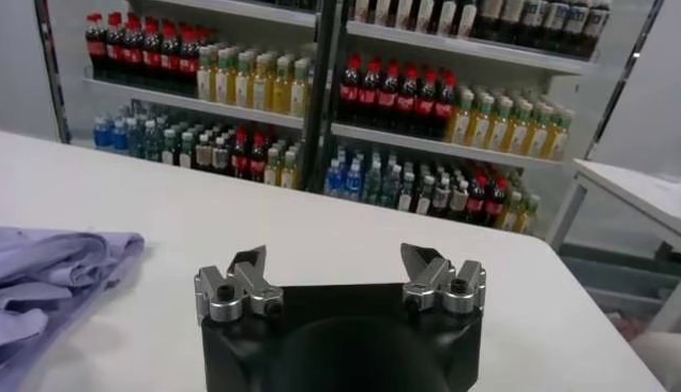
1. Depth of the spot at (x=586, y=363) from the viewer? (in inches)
13.8
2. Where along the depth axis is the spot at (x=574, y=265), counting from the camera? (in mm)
2121
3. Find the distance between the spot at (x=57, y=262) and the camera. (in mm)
322
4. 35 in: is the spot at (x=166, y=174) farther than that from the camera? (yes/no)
no
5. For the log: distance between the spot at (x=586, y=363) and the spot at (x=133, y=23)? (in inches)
66.4
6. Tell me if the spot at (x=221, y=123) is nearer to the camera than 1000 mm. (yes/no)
no
